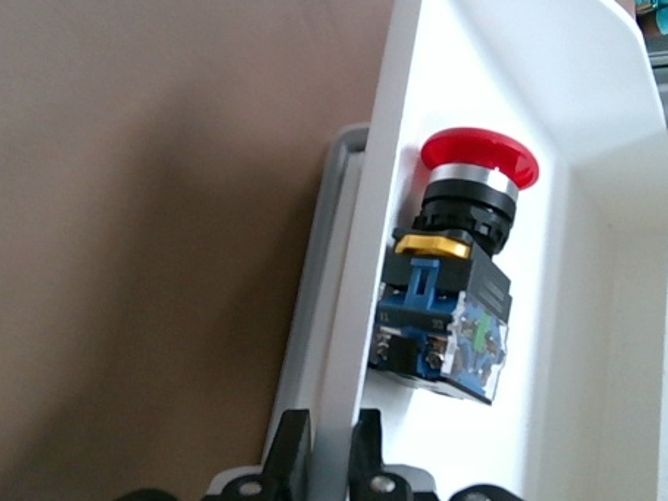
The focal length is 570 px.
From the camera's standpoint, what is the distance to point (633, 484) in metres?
0.295

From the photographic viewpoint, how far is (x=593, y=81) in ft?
0.850

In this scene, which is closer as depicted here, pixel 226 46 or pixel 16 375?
pixel 16 375

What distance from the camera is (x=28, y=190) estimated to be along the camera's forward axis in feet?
0.763

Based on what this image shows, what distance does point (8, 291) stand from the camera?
22.9cm

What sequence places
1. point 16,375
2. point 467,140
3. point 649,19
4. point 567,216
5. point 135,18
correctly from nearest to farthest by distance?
1. point 467,140
2. point 16,375
3. point 135,18
4. point 567,216
5. point 649,19

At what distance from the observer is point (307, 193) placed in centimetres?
36.9

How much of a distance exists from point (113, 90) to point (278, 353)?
17.8 cm

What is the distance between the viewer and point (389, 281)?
18.1 cm

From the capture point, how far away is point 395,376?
18.7cm

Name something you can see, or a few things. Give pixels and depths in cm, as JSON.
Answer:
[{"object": "button", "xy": [458, 274], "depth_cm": 17.5}, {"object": "drawer", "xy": [541, 59], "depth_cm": 25.3}]

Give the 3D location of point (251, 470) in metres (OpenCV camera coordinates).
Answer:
(-0.019, 0.051, 0.135)

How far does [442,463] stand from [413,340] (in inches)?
3.41

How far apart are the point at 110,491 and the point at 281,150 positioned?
20.0 cm

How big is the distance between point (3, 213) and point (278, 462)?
16.0cm

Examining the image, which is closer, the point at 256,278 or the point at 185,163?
the point at 185,163

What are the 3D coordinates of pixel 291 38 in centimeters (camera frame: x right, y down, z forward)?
(-2.6, -13.1, 34.8)

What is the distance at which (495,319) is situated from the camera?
188mm
